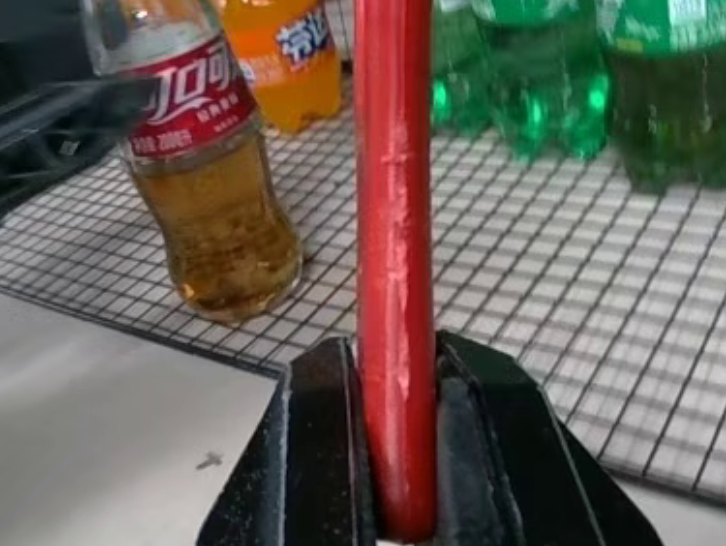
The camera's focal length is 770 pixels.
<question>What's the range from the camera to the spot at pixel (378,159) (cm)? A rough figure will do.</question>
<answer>8</answer>
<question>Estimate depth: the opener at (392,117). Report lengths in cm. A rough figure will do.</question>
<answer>8</answer>
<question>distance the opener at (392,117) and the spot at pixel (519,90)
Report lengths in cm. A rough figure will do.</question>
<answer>29</answer>
